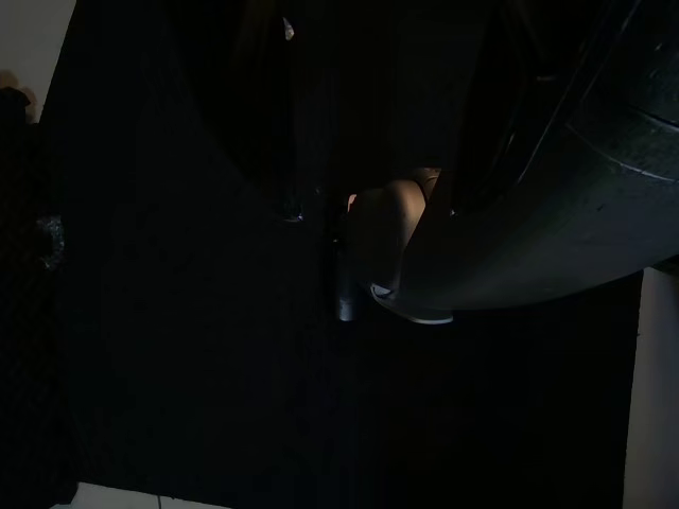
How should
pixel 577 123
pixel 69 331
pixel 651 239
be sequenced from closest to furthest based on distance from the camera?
pixel 577 123, pixel 651 239, pixel 69 331

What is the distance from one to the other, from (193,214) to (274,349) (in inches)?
8.80

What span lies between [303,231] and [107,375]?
33.1cm

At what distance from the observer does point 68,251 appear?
1.856 feet

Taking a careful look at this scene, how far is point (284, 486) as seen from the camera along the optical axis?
22.48 inches

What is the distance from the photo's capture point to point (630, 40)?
0.229 feet

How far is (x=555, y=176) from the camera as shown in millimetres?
139

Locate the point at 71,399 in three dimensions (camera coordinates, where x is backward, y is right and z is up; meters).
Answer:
(-0.540, -0.354, -0.182)

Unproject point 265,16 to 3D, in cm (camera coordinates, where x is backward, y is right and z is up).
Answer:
(-6.6, -1.2, 3.9)

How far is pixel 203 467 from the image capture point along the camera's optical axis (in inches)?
22.10

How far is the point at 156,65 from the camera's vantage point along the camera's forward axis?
60.7 centimetres

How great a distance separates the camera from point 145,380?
56.4 cm

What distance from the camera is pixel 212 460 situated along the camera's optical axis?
22.16 inches

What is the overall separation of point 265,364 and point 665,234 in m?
0.53

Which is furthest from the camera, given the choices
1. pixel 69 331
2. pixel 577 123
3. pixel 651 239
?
pixel 69 331

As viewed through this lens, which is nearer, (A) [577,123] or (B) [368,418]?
(A) [577,123]

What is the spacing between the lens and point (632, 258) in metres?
0.16

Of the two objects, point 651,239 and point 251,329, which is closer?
point 651,239

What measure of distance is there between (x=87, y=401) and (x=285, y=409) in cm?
26.1

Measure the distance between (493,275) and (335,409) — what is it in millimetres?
453

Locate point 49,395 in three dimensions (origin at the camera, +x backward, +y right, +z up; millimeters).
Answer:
(-535, -380, -175)

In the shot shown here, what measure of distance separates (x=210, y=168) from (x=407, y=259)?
442 millimetres

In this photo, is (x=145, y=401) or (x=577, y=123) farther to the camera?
(x=145, y=401)
